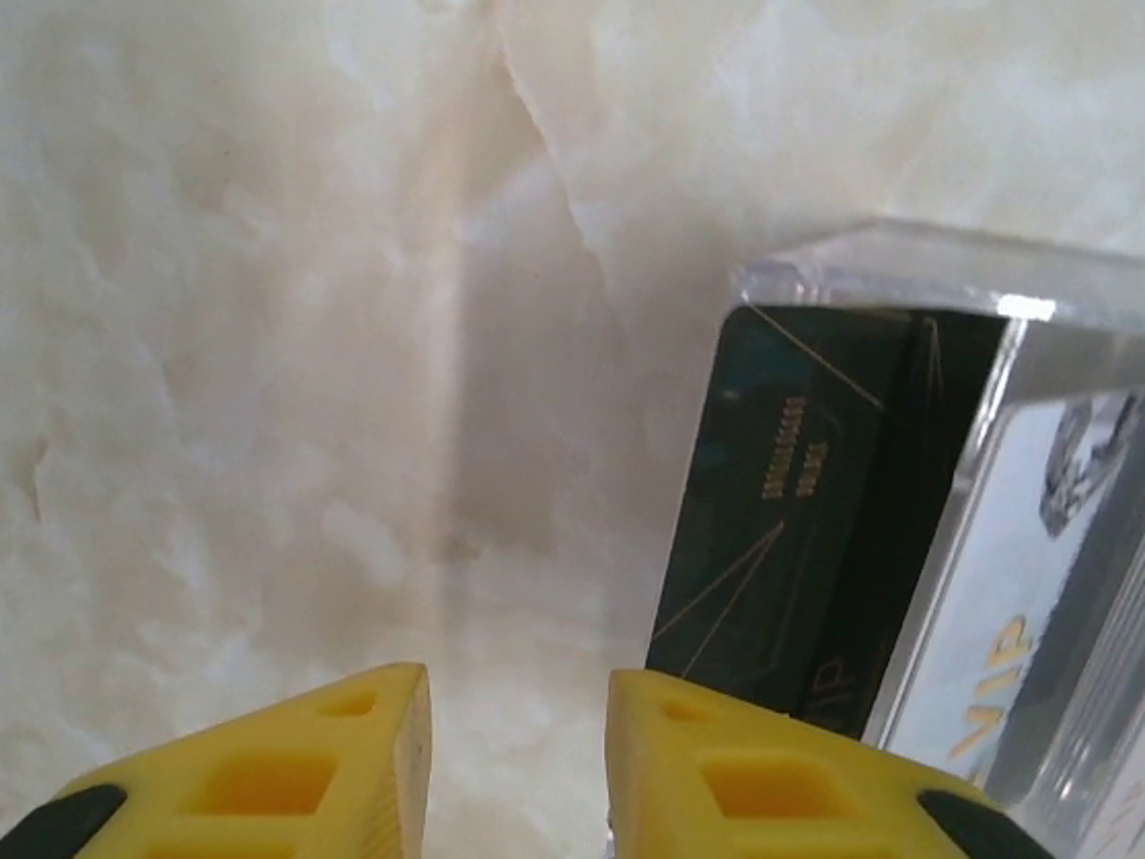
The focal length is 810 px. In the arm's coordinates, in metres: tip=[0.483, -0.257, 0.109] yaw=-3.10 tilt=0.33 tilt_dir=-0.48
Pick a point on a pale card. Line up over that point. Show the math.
Pale card: pixel (1051, 590)
Where the gripper would land: (638, 456)
Offset right in the picture ≈ 0.069 m
Offset up in the picture ≈ -0.002 m
Picture right, in the arm's axes = (cos(yaw), sin(yaw)) = (cos(-3.10), sin(-3.10)) = (-0.999, -0.042)
Picture up, in the arm's axes = (-sin(yaw), cos(yaw)) = (0.042, -0.999)
Move = offset right · picture right + offset up · picture up = 0.069 · (-0.999, -0.042) + (-0.002) · (0.042, -0.999) = (-0.069, -0.001) m
Goal = tip + move = (0.483, -0.257) + (-0.069, -0.001) = (0.414, -0.258) m
Distance to move = √((-0.069)² + (-0.001)²) = 0.069 m
Lined up before the move (within 0.02 m)? 0.069 ≥ 0.02, so no
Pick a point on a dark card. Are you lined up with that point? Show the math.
Dark card: pixel (794, 506)
Where the gripper would land: (638, 456)
Offset right in the picture ≈ 0.030 m
Offset up in the picture ≈ 0.014 m, after correcting for the viewing angle (in raw pixels, the point is below the landing spot)
Picture right, in the arm's axes = (cos(yaw), sin(yaw)) = (cos(-3.10), sin(-3.10)) = (-0.999, -0.042)
Picture up, in the arm's axes = (-sin(yaw), cos(yaw)) = (0.042, -0.999)
Move = offset right · picture right + offset up · picture up = 0.030 · (-0.999, -0.042) + 0.014 · (0.042, -0.999) = (-0.029, -0.015) m
Goal = tip + move = (0.483, -0.257) + (-0.029, -0.015) = (0.454, -0.272) m
Distance to move = √((-0.029)² + (-0.015)²) = 0.033 m
Lined up (within 0.02 m)? 0.033 ≥ 0.02, so no
